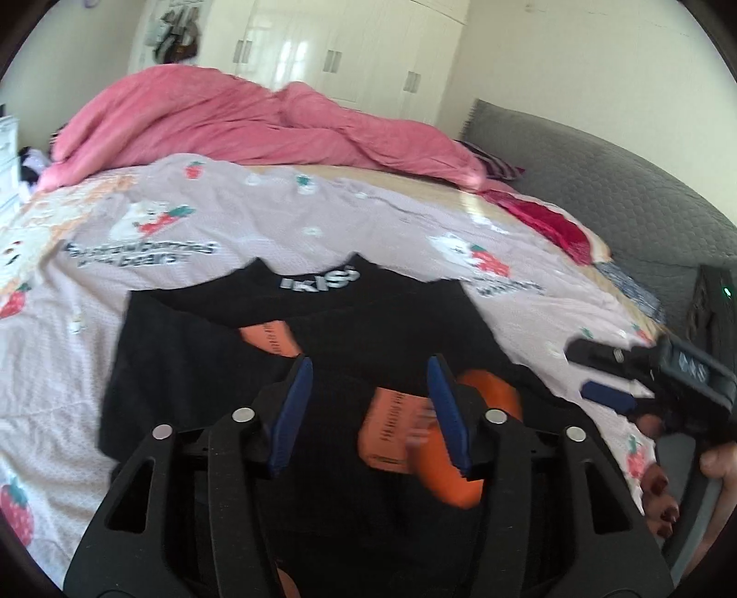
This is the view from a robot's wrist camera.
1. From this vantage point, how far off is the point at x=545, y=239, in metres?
0.907 m.
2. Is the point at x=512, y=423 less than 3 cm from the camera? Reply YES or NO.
NO.
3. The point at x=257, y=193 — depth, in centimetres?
50.4 cm.
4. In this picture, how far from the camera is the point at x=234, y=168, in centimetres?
56.7 cm.
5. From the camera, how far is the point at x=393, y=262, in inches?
16.7 in.
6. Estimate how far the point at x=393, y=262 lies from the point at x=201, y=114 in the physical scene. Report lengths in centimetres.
81.5 cm.
